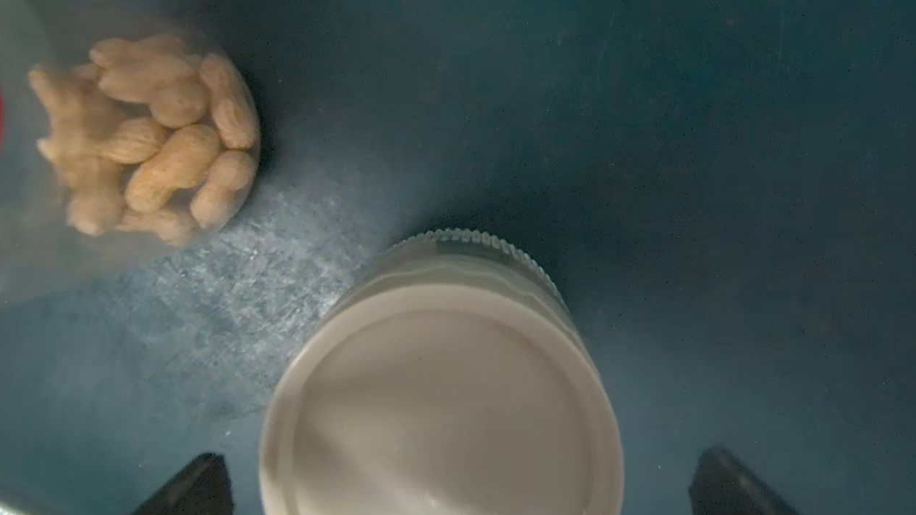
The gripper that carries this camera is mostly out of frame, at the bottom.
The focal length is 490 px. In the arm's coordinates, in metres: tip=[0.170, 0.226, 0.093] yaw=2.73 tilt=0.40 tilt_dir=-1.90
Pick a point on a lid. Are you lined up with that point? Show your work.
Lid: pixel (443, 479)
Where the gripper would land: (462, 457)
Offset right in the image ≈ -0.004 m
Offset up in the image ≈ -0.005 m
Image right, in the arm's axes = (cos(yaw), sin(yaw)) = (cos(2.73), sin(2.73)) = (-0.916, 0.400)
Image up, in the arm's axes = (-sin(yaw), cos(yaw)) = (-0.400, -0.916)
Move = offset right × image right + offset up × image up = -0.004 × (-0.916, 0.400) + (-0.005) × (-0.400, -0.916) = (0.006, 0.003) m
Target = tip + move = (0.170, 0.226) + (0.006, 0.003) = (0.176, 0.229) m
Distance to move = √(0.006² + 0.003²) = 0.007 m
Lined up (within 0.02 m)? 0.007 < 0.02, so yes
